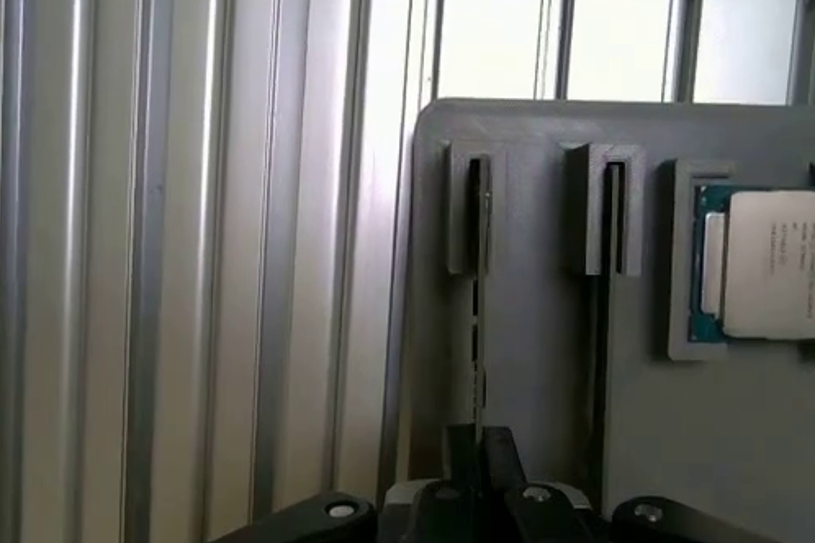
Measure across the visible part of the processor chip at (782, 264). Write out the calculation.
Physical size ≈ 4.2 cm
Endpoints: (781, 339), (784, 190)
Apparent size = √((784 - 781)² + (339 - 190)²) = 149 px
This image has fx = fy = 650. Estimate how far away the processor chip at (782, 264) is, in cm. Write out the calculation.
Distance = focal length · physical size / apparent size = 650 · 4.2 / 149 = 18.3 cm
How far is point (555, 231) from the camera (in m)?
0.191
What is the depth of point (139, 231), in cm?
19.6
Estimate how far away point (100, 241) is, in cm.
19.4
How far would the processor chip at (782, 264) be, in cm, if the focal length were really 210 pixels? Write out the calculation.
Distance = focal length · physical size / apparent size = 210 · 4.2 / 149 = 5.9 cm
